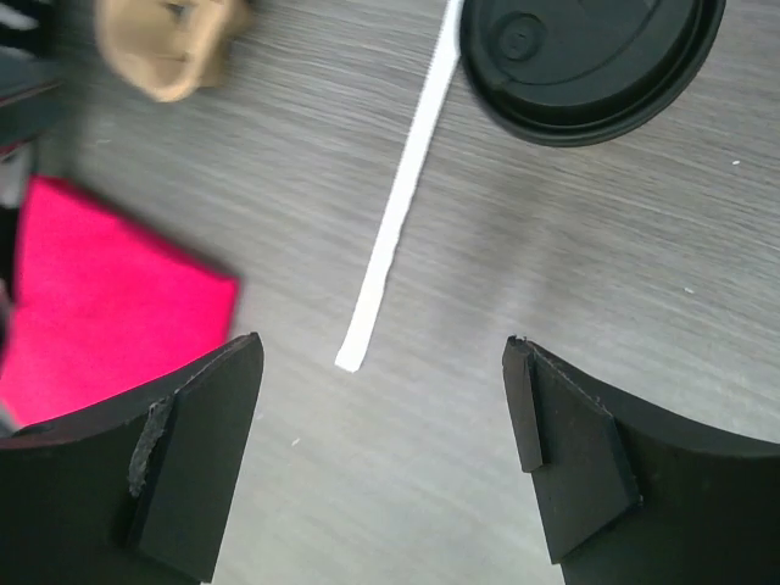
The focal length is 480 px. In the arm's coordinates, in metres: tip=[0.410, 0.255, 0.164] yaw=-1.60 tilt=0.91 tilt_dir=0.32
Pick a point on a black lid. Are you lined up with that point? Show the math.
Black lid: pixel (585, 55)
Going straight down, the gripper lands at: (484, 315)
Gap right in the picture ≈ 0.056 m
Gap up in the picture ≈ 0.096 m
Picture right, in the arm's axes = (cos(yaw), sin(yaw)) = (cos(-1.60), sin(-1.60)) = (-0.029, -1.000)
Picture up, in the arm's axes = (-sin(yaw), cos(yaw)) = (1.000, -0.029)
Move = gap right · picture right + gap up · picture up = 0.056 · (-0.029, -1.000) + 0.096 · (1.000, -0.029) = (0.094, -0.059) m
Target = tip + move = (0.410, 0.255) + (0.094, -0.059) = (0.504, 0.196) m
Distance to move = √(0.094² + (-0.059)²) = 0.111 m
Lined up (within 0.02 m)? 0.111 ≥ 0.02, so no
